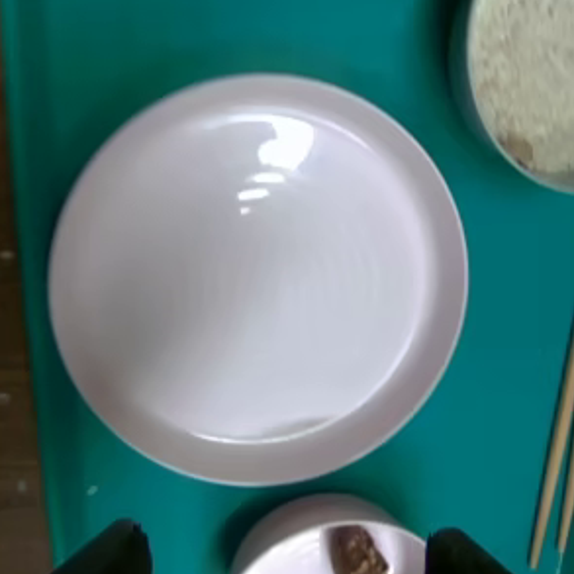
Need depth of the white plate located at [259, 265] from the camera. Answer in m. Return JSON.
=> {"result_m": 0.294}
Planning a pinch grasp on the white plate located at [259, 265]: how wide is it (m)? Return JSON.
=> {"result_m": 0.183}
